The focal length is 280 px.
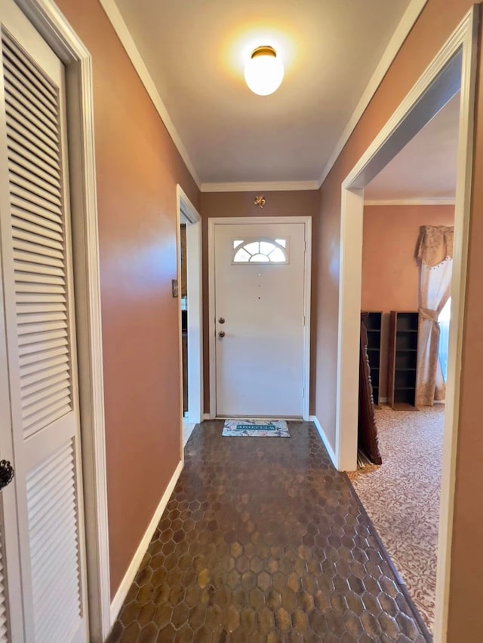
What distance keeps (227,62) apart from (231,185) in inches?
57.2

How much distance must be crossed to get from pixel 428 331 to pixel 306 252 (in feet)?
6.00

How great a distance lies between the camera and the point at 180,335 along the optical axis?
81.4 inches

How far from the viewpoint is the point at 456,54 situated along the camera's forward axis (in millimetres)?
833

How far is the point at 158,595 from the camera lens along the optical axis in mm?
1215

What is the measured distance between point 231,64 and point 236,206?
148 cm

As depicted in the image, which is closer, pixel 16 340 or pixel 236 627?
pixel 16 340

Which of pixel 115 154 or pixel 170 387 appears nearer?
pixel 115 154

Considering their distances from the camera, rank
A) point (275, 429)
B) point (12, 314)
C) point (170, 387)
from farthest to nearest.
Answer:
point (275, 429) → point (170, 387) → point (12, 314)

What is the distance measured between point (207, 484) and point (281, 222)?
92.7 inches

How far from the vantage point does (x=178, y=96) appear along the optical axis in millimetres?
1569

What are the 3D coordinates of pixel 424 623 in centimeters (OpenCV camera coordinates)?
(71, 118, 111)

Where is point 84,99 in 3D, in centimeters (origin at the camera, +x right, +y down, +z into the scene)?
(-50, -71, 91)

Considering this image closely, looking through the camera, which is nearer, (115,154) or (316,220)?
(115,154)

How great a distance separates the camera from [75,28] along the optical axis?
0.87 metres

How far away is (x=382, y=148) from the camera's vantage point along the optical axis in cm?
139

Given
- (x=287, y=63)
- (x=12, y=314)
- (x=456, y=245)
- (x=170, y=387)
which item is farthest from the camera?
(x=170, y=387)

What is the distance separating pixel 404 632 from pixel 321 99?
250 cm

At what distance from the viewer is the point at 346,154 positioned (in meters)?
1.93

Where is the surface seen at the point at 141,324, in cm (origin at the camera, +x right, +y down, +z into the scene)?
(-50, 1, 140)

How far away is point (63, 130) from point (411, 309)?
3.67 m

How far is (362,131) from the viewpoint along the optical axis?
1.64m

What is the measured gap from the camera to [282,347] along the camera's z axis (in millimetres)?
2898
